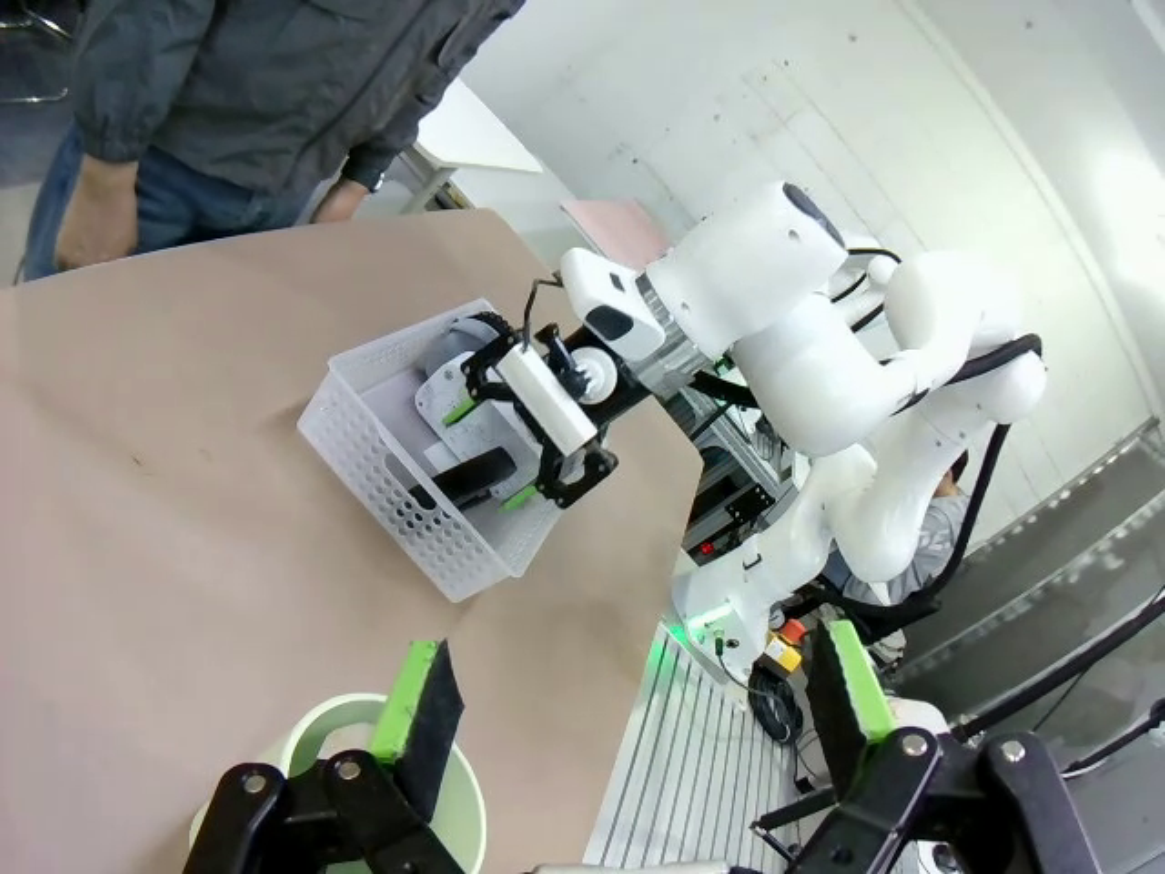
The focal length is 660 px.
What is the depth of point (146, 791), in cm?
25.3
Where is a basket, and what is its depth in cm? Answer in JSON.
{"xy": [361, 423], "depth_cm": 46.0}
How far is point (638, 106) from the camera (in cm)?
299.0
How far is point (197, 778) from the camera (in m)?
0.281
